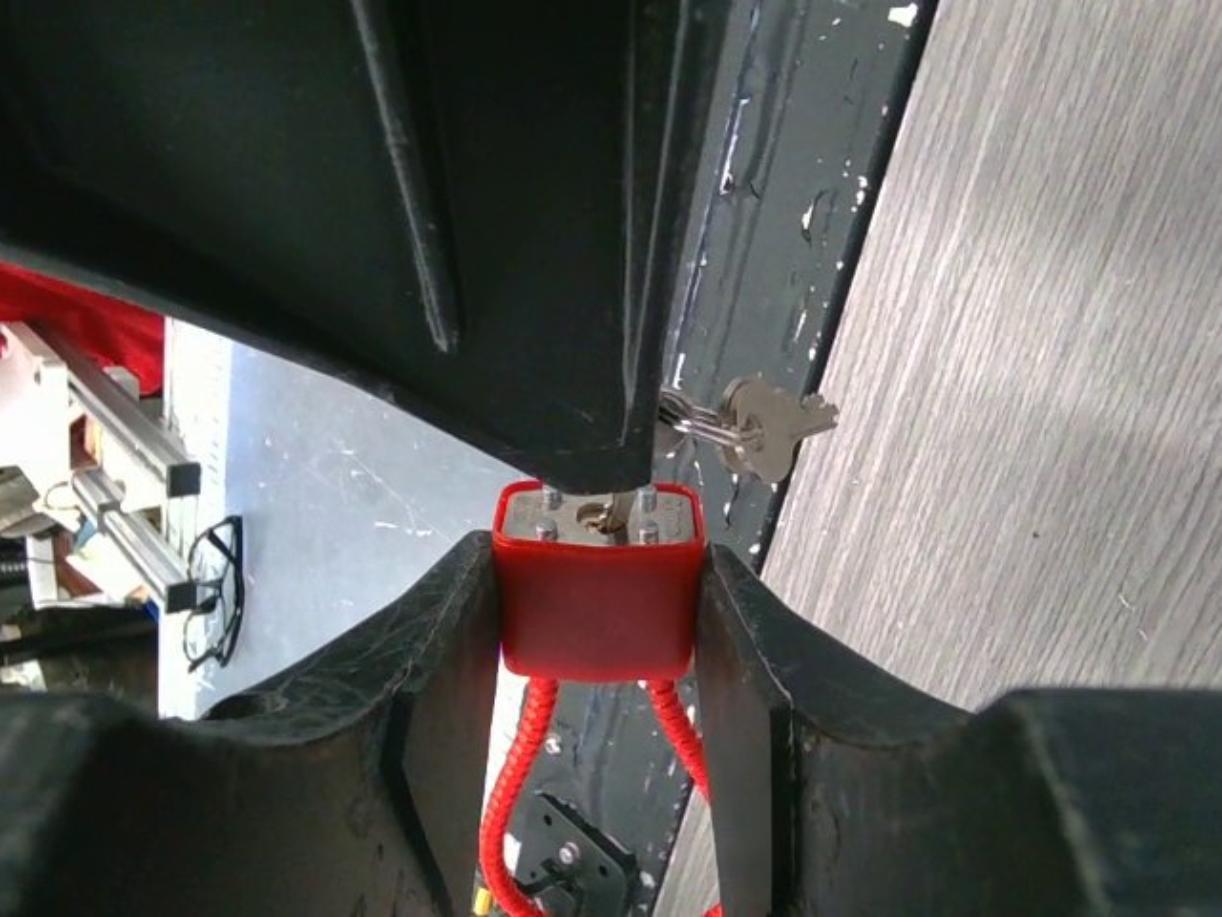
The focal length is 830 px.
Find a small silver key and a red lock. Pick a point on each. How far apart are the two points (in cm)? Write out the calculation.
Small silver key: pixel (766, 415), depth: about 12.0 cm
Red lock: pixel (598, 587), depth: about 13.0 cm
Offset in the image plane: about 3.6 cm
Depth offset = 13.0 - 12.0 = 1.0 cm
Straight-line distance = sqrt(offset in the image plane^2 + depth offset^2) = sqrt(3.6^2 + 1.0^2) = 3.7 cm
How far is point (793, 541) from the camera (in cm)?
32.1
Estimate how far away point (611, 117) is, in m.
0.07
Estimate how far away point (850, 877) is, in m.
0.06
